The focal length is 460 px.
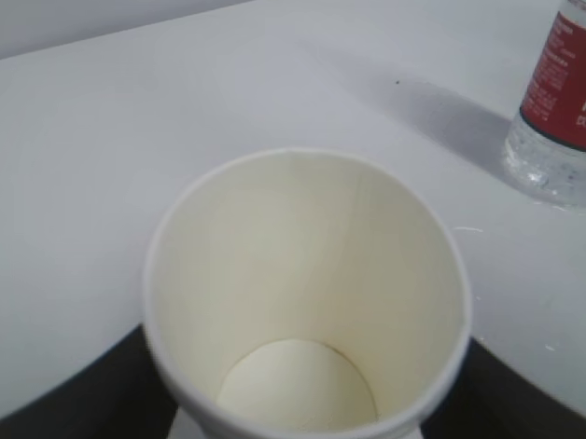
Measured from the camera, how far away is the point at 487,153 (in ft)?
0.83

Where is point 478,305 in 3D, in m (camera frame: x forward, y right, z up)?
(0.170, 0.068, -0.031)

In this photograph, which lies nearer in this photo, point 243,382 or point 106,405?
point 106,405

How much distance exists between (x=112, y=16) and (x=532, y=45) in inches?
14.56

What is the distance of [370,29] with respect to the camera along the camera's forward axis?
40.0 cm

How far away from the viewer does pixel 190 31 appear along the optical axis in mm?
371

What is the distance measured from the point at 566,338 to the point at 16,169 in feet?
0.79

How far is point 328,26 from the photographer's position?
400 millimetres

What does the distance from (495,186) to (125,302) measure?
0.583ft

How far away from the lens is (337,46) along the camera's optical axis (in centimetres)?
36.6

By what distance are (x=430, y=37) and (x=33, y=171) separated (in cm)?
32.6

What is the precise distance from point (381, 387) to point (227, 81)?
23.0cm

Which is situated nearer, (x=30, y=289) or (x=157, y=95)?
(x=30, y=289)

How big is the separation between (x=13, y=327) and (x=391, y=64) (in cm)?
29.4

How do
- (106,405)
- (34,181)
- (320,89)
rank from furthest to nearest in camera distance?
1. (320,89)
2. (34,181)
3. (106,405)

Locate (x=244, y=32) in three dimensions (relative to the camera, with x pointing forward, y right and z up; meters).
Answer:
(0.378, -0.040, 0.156)

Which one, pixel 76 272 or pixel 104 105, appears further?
pixel 104 105

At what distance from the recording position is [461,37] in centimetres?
39.7

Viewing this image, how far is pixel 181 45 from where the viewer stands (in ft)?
1.14

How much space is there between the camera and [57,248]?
0.594 feet

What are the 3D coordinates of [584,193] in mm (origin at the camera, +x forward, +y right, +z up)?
(217, 137, 12)

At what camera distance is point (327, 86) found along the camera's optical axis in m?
0.31

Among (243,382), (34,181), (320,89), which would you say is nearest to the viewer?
(243,382)
